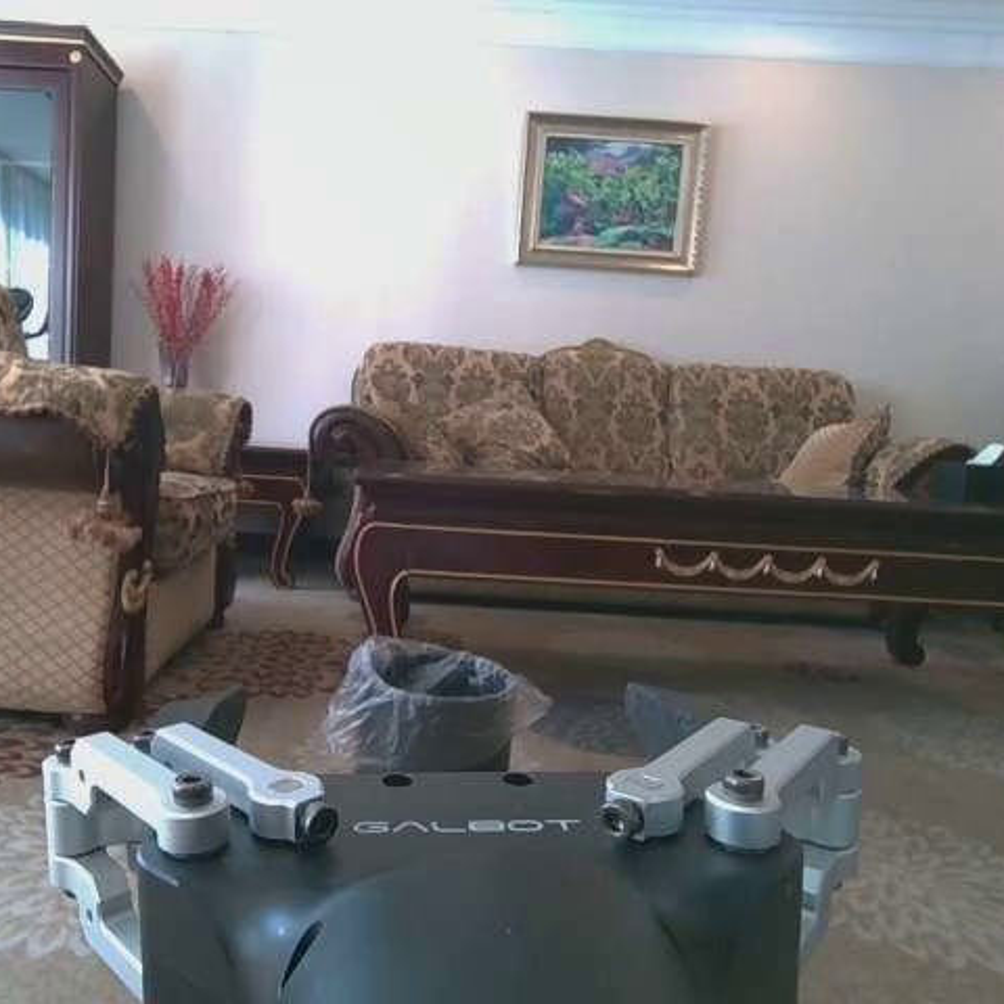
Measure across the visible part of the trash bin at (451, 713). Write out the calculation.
Actual size: about 26.3 cm
Endpoints: (334, 699), (529, 723)
Size in pixels = sqrt((529 - 334)^2 + (723 - 699)^2) = 196 px
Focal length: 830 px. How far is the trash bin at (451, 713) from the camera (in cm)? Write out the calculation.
Distance from the camera = focal length * actual size / size in pixels = 830 * 26.3 / 196 = 111.4 cm
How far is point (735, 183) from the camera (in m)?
3.601
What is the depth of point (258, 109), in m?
3.606
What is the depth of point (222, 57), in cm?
358.6
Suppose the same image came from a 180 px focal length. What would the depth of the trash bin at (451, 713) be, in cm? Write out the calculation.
Distance from the camera = focal length * actual size / size in pixels = 180 * 26.3 / 196 = 24.2 cm
